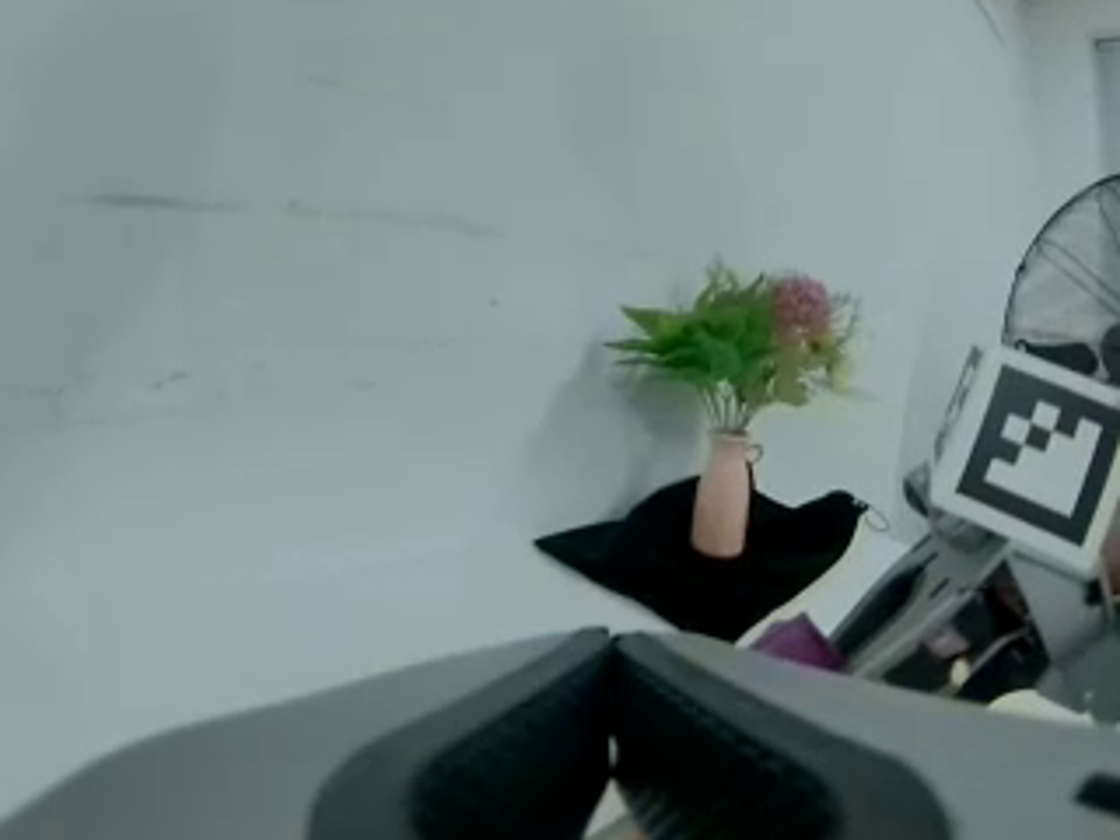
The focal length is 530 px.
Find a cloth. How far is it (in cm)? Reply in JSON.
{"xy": [642, 554], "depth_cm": 49.4}
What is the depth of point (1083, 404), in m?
0.154
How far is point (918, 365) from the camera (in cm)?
114.7
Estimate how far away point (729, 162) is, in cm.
66.6
